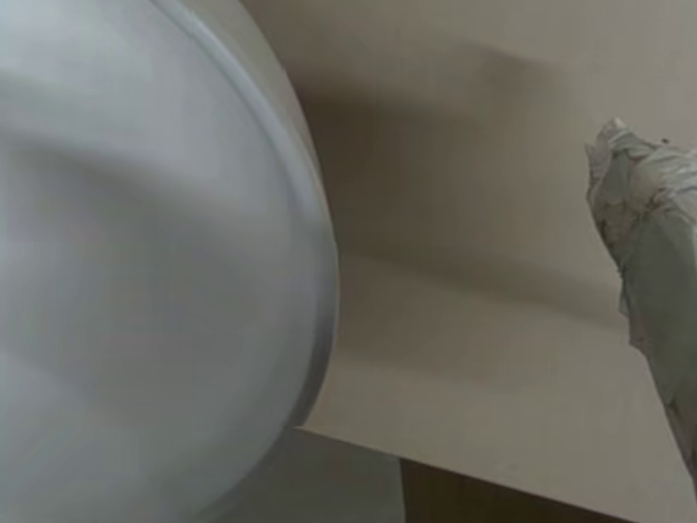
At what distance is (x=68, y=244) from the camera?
0.167 m

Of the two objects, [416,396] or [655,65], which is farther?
[416,396]

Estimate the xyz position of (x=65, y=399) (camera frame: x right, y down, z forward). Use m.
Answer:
(-0.050, 0.025, 0.161)

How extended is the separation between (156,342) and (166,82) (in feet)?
0.145

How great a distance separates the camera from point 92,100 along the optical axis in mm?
155

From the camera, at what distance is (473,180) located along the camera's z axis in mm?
177

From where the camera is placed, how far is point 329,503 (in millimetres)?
1560

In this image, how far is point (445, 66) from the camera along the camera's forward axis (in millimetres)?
163

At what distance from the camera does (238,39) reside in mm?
97

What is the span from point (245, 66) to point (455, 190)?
0.291ft

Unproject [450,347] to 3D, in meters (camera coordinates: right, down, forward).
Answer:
(0.020, 0.018, 0.202)

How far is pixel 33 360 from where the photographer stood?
165mm

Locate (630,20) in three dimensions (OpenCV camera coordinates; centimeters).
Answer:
(4.5, -4.0, 16.0)

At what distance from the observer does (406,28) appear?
158 mm

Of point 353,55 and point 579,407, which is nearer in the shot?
point 353,55

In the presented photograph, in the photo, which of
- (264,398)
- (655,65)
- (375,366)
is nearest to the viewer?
(264,398)

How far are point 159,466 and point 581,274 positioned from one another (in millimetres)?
92

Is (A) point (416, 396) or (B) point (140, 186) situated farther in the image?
(A) point (416, 396)

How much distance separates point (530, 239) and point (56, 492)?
0.325ft

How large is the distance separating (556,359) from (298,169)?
0.116 metres

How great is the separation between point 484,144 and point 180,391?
0.229 feet

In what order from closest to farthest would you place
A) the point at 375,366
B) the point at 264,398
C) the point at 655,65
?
the point at 264,398 → the point at 655,65 → the point at 375,366

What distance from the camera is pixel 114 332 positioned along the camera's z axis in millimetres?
162
